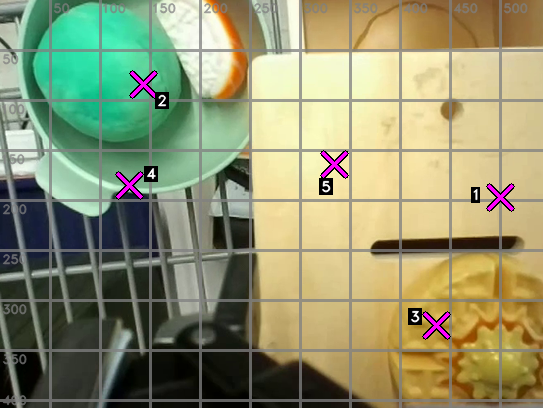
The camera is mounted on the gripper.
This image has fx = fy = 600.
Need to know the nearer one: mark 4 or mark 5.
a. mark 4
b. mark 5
b. mark 5
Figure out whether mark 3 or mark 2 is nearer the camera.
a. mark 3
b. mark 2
a. mark 3
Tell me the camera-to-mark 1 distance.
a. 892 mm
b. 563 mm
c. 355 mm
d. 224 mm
d. 224 mm
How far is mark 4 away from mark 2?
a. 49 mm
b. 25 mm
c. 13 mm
a. 49 mm
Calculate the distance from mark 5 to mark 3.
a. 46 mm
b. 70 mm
b. 70 mm
